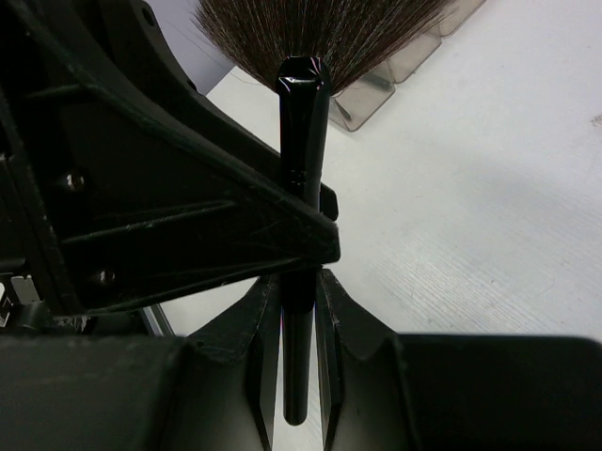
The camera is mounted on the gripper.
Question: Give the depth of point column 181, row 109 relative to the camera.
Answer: 5.6 in

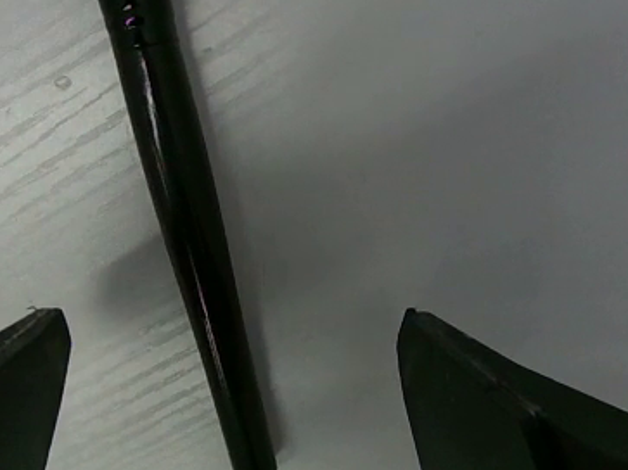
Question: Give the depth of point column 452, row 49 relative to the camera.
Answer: 5.7 in

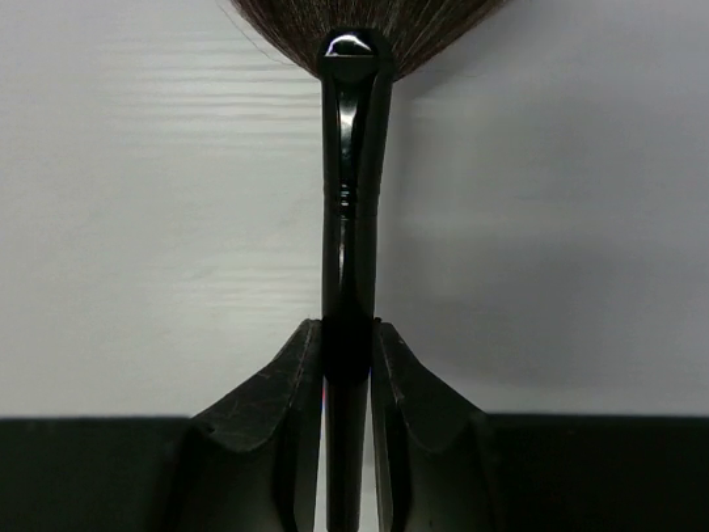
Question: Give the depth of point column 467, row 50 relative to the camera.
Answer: 5.9 in

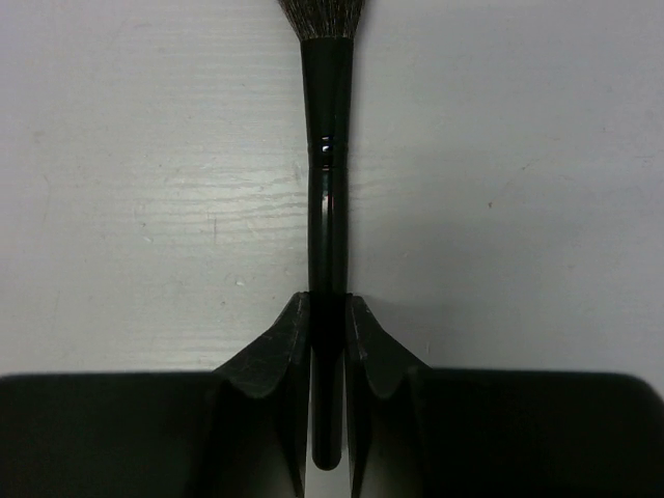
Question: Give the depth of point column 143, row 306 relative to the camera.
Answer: 6.0 in

